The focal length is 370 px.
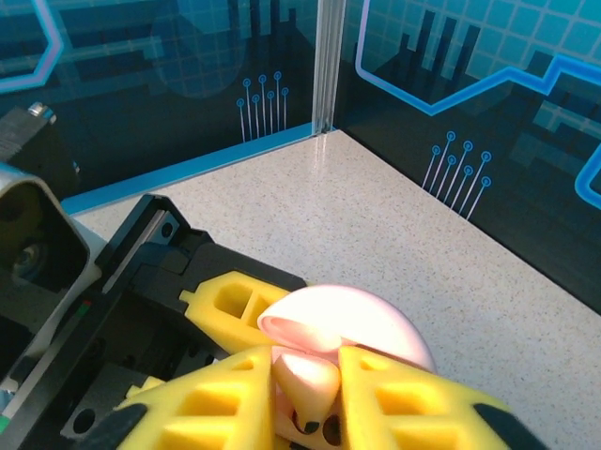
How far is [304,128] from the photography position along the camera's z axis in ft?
2.99

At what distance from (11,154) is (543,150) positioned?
61.3 cm

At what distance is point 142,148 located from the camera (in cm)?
71.8

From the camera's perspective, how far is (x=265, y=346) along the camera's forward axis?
0.09 metres

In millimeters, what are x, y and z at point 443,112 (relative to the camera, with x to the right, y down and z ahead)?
(248, -204, 638)

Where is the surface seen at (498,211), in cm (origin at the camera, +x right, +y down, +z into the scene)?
(33.2, -2.9, 61.7)

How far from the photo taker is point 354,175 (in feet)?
2.48

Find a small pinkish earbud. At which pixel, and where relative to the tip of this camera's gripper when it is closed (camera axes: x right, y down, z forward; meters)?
(305, 370), offset (0.000, -0.001, -0.006)

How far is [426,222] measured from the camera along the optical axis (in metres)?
0.66

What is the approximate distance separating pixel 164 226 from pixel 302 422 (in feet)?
0.28

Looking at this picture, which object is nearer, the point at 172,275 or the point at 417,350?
the point at 417,350

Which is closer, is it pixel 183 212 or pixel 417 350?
pixel 417 350

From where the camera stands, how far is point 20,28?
512mm

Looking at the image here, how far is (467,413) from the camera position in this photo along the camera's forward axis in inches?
2.35

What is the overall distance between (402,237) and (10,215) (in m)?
0.61

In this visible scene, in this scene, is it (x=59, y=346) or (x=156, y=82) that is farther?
(x=156, y=82)

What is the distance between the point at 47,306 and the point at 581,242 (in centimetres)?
63.6

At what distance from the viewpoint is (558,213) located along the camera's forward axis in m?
0.54
